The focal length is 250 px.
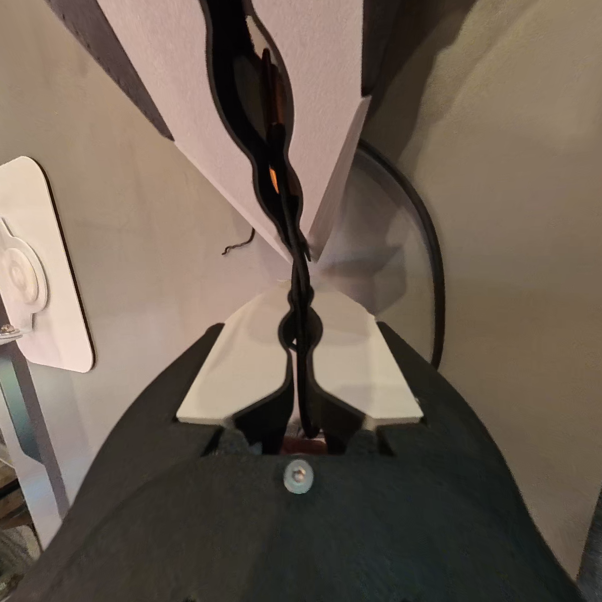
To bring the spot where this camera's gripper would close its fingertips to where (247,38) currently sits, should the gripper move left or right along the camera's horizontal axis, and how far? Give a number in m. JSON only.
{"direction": "left", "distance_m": 0.018}

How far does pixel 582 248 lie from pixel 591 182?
26 millimetres

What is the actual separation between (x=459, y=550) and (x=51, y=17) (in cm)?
36.9

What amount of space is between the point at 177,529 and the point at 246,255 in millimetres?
150

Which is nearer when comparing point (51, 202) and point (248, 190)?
point (248, 190)

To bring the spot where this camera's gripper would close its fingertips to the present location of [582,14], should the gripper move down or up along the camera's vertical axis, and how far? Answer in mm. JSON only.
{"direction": "up", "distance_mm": 95}

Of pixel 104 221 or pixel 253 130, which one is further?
pixel 104 221

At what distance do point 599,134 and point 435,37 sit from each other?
3.04 inches

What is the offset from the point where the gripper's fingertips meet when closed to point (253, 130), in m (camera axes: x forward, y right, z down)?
(-0.057, -0.016, -0.048)

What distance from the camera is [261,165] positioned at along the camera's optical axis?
0.085 m

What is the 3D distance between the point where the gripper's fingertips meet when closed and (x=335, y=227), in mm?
38

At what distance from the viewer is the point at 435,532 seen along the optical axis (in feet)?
0.138

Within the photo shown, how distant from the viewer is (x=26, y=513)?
2.686 meters

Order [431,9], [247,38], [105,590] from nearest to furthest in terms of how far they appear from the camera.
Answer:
[105,590] → [247,38] → [431,9]

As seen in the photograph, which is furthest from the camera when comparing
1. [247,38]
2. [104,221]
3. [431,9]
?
[104,221]

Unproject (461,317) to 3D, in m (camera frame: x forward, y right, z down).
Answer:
(0.131, 0.083, 0.009)

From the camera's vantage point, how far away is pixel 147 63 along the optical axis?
66 millimetres

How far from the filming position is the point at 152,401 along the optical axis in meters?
0.067

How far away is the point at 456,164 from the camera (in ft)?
0.385

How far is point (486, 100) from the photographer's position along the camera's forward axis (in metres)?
0.109

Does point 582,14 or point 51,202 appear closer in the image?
point 582,14

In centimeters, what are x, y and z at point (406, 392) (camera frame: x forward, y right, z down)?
(6.9, 2.9, 2.5)

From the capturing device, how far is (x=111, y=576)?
0.038m

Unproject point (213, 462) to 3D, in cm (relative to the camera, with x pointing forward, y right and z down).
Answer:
(5.1, -1.8, 3.3)

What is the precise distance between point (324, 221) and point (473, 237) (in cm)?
7.8

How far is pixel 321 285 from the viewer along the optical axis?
0.382ft

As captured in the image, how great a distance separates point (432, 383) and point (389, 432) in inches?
0.84
